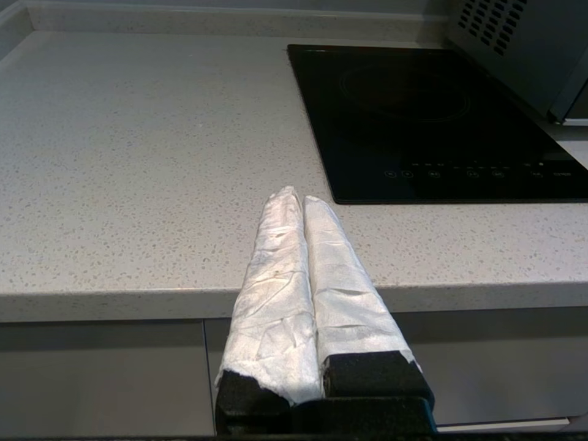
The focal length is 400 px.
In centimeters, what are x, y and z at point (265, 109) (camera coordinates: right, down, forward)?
(-3.9, -15.0, 53.8)

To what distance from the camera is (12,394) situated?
1.248ft

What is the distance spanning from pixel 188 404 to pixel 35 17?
70.0cm

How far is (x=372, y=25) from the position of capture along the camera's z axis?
0.769 meters

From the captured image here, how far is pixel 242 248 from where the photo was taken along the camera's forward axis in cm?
34.3

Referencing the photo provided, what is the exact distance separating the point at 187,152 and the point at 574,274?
394mm

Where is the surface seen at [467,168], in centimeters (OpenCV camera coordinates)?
(19.4, -5.8, 46.7)

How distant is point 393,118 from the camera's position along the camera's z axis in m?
0.541

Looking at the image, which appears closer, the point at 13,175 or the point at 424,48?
the point at 13,175

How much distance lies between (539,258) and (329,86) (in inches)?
14.38

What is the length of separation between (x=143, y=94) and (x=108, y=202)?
0.232 metres

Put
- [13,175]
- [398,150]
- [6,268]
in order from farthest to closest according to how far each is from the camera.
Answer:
1. [398,150]
2. [13,175]
3. [6,268]

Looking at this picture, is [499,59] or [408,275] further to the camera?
[499,59]

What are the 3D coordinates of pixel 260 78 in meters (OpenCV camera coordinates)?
(-0.053, -0.217, 0.609)

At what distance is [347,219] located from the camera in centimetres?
38.9

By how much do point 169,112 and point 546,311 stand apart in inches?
18.61

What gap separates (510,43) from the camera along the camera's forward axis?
604 mm

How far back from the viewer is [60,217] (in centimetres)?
35.0

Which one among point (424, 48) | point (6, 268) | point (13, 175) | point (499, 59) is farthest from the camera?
point (424, 48)

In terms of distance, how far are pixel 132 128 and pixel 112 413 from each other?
331 millimetres

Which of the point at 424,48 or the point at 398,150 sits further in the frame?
the point at 424,48

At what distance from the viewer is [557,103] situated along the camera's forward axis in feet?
1.724

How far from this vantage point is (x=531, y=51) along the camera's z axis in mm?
564
